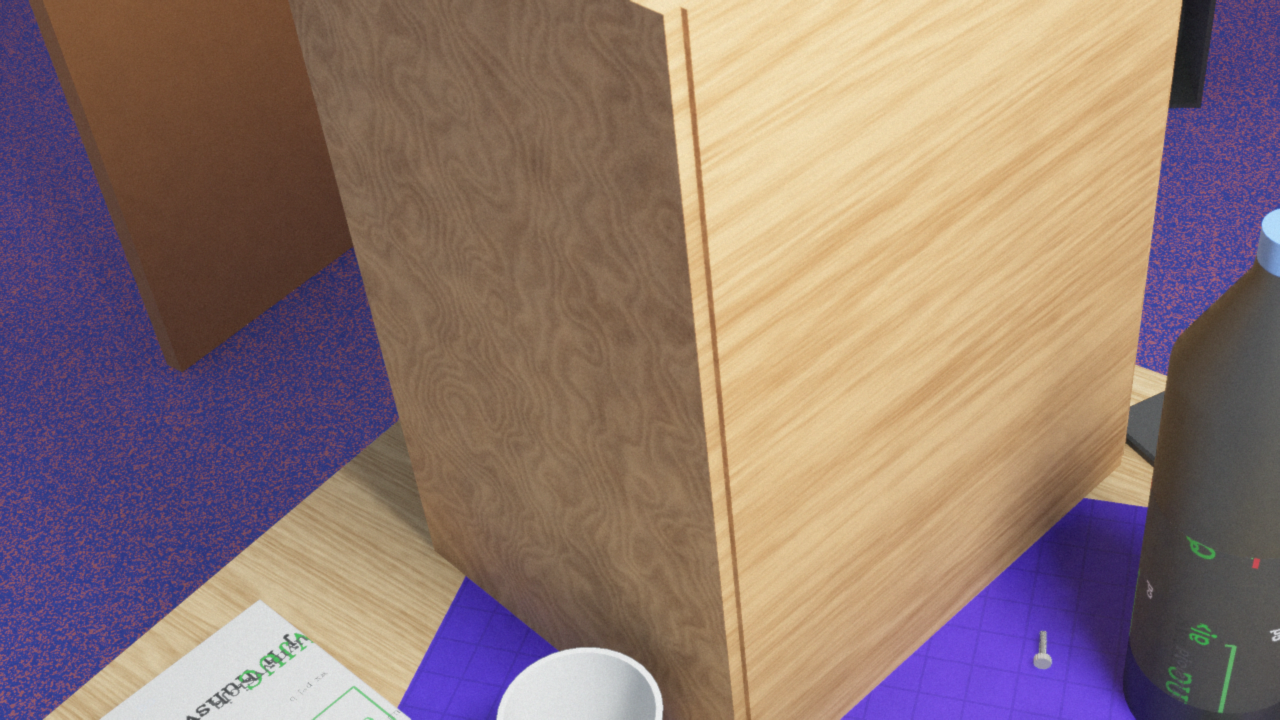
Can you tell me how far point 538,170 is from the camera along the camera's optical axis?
2.224 feet

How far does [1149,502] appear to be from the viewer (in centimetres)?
79.6

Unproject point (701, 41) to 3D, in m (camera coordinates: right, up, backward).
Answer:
(0.022, 0.113, -0.573)

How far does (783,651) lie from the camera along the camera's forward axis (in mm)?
811

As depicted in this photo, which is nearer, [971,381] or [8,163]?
[971,381]

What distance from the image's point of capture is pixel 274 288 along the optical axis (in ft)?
7.81

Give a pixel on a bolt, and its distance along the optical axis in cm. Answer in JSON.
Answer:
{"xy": [1042, 656], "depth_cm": 89.8}

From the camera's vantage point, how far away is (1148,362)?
211.1 cm

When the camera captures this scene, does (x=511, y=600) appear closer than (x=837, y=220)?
No

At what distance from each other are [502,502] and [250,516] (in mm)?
1244

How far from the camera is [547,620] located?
0.94 m

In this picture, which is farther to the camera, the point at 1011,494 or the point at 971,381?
the point at 1011,494

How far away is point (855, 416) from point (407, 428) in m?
0.30

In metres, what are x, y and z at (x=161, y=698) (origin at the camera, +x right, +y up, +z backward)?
(-0.259, -0.183, -0.879)

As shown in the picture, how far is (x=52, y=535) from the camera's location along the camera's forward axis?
206.9cm

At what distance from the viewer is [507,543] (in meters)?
0.92

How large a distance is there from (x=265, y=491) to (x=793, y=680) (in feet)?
4.53

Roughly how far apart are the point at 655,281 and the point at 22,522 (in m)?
1.67
